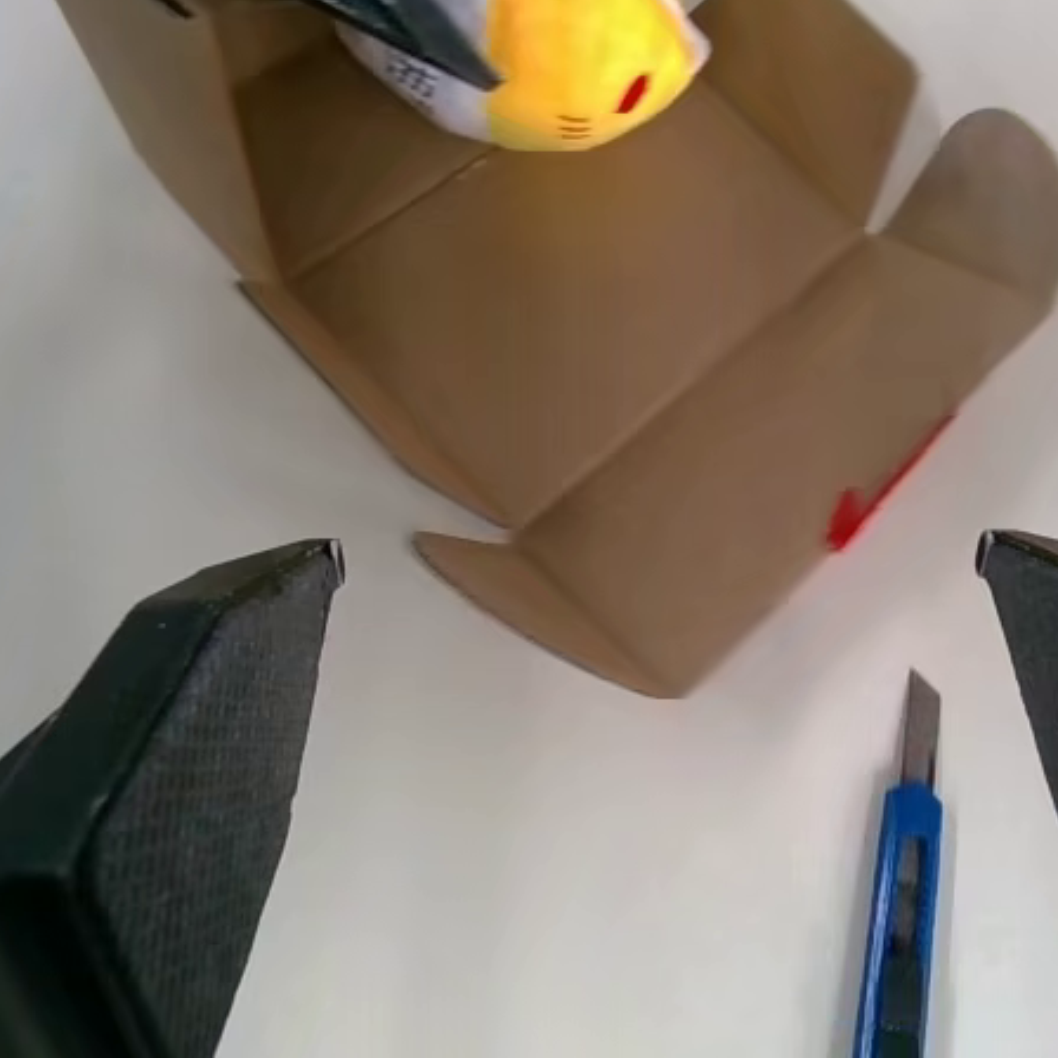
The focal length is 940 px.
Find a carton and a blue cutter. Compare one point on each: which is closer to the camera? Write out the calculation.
Carton: at (650, 350), depth ≈ 25.7 cm
Blue cutter: at (903, 917), depth ≈ 19.9 cm
Compare the depths: 19.9 < 25.7
Answer: blue cutter
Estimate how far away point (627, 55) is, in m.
0.235
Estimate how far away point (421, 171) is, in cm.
26.3
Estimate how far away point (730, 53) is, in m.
0.281
